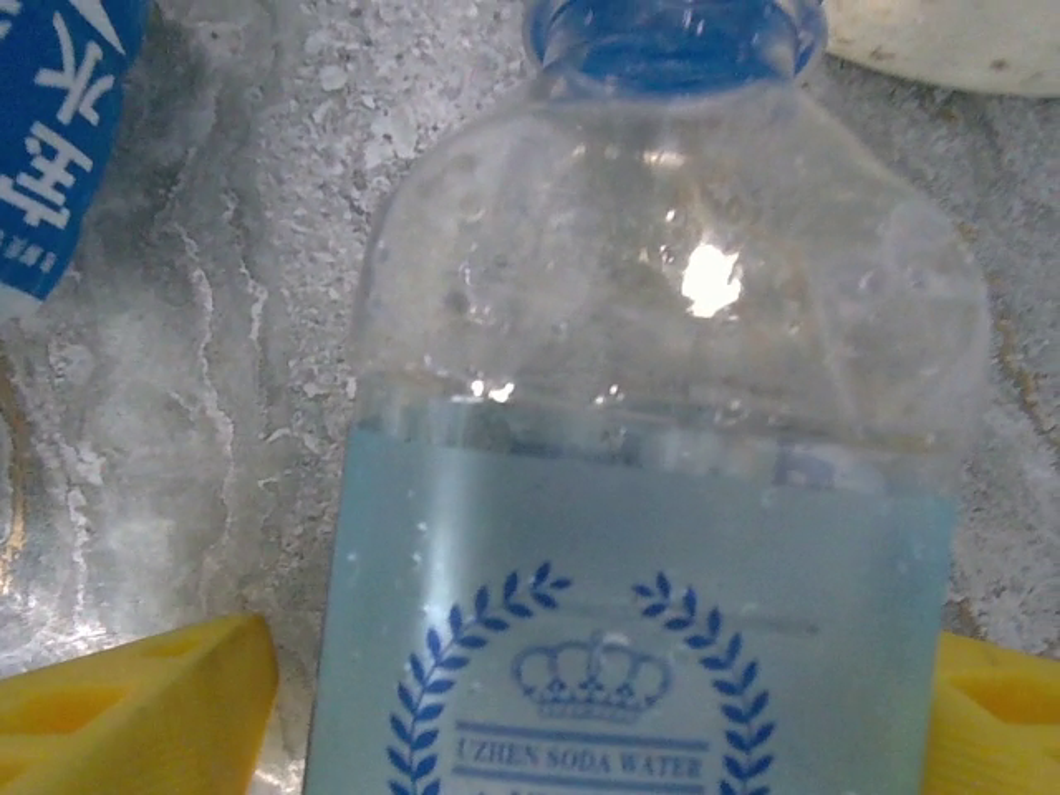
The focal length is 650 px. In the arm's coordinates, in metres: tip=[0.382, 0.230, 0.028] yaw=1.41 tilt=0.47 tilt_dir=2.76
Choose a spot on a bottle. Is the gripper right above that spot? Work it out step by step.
Bottle: pixel (593, 313)
Going straight down, the gripper lands at: (539, 643)
Error right in the image ≈ 0.009 m
Error up in the image ≈ 0.048 m
Image right, in the arm's axes = (cos(yaw), sin(yaw)) = (cos(1.41), sin(1.41)) = (0.160, 0.987)
Image up, in the arm's axes = (-sin(yaw), cos(yaw)) = (-0.987, 0.160)
Move = error right × image right + error up × image up = 0.009 × (0.160, 0.987) + 0.048 × (-0.987, 0.160) = (-0.046, 0.017) m
Target = tip + move = (0.382, 0.230) + (-0.046, 0.017) = (0.336, 0.247) m
Distance to move = √((-0.046)² + 0.017²) = 0.049 m
Lined up (within 0.02 m)? 0.049 ≥ 0.02, so no
